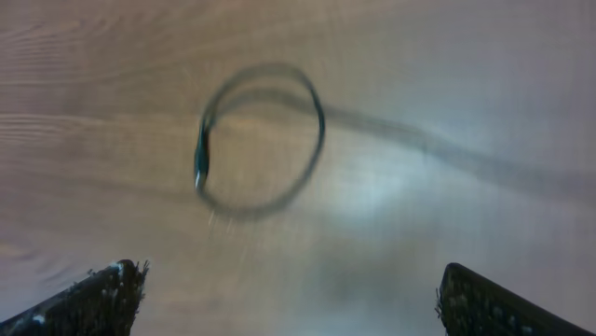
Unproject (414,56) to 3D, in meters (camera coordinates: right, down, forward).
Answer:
(0.093, -0.086, 0.235)

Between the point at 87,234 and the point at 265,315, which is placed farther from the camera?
the point at 87,234

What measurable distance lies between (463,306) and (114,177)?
13.32 inches

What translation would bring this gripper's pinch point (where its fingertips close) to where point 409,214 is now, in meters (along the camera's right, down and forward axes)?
(0.084, 0.000, 0.127)

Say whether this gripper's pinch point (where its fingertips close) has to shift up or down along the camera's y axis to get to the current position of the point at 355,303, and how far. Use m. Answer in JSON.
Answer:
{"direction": "down", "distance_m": 0.068}

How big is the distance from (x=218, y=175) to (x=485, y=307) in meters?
0.24

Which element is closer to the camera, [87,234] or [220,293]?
[220,293]

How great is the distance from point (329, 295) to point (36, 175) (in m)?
0.37

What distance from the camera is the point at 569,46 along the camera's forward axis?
0.665 ft

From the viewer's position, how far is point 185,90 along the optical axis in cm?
30.4

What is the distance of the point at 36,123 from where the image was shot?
0.37 m

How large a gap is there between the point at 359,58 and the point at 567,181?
0.17 metres

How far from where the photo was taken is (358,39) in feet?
0.82

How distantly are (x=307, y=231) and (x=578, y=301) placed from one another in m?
0.18

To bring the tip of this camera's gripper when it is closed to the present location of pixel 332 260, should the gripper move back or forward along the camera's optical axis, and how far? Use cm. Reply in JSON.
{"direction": "forward", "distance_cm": 14.1}

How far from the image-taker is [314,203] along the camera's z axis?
0.807 feet

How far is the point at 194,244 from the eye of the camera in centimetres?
27.8

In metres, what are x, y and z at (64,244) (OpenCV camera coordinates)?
(-0.256, 0.086, 0.332)

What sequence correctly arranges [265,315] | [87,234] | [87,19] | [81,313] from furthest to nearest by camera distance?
[87,19] > [87,234] > [265,315] > [81,313]

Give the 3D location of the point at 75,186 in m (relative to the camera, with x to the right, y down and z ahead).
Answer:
(-0.247, 0.022, 0.337)

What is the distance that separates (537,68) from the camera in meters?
0.21

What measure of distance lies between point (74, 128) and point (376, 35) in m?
0.35

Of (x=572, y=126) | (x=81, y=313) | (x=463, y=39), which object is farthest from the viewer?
(x=463, y=39)

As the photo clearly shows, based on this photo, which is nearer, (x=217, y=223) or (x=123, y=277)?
(x=123, y=277)

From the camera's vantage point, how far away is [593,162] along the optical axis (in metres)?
0.19

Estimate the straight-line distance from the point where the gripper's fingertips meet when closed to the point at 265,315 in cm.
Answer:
17.7

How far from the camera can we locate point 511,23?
0.708 ft
